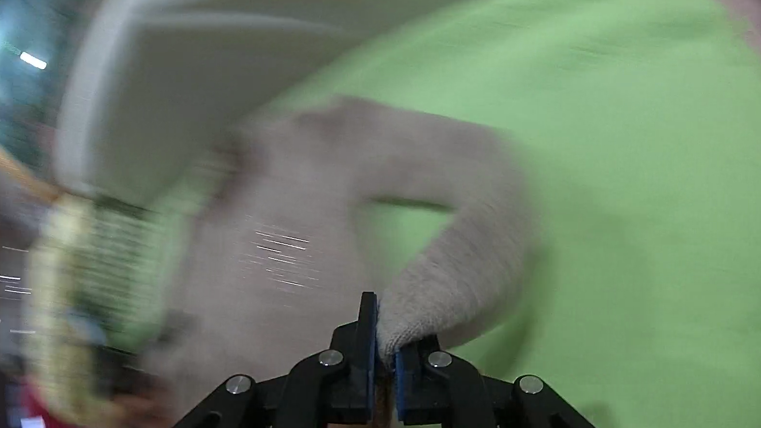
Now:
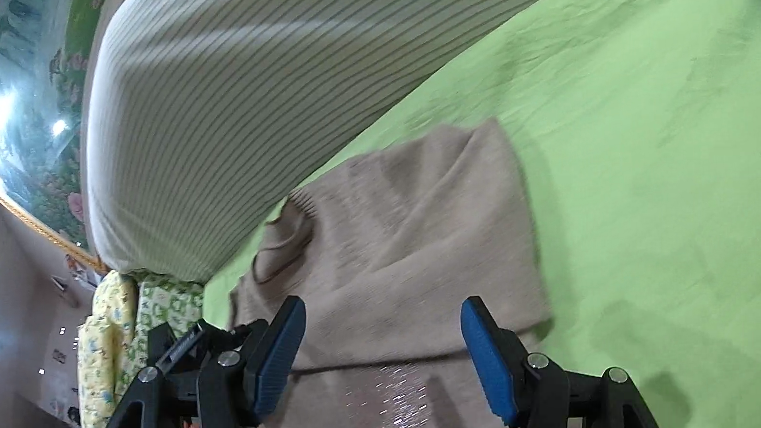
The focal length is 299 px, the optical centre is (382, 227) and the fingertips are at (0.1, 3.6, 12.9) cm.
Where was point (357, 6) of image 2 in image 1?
[324, 12]
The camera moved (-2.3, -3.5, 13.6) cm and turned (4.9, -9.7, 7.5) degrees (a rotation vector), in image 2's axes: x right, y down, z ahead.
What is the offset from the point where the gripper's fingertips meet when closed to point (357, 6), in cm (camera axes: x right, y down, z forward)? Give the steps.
Match in image 1: (324, 12)
Lens distortion: too large to triangulate
Depth ≈ 19.6 cm
Right of the camera ≈ -2.1 cm
Down from the camera ≈ -18.2 cm
From the fingertips = (right, down, depth) − fingertips = (-2.1, -18.2, 19.6) − (0.1, 3.6, 12.9) = (-2.2, -21.8, 6.7) cm
Is that point where the fingertips would close? no
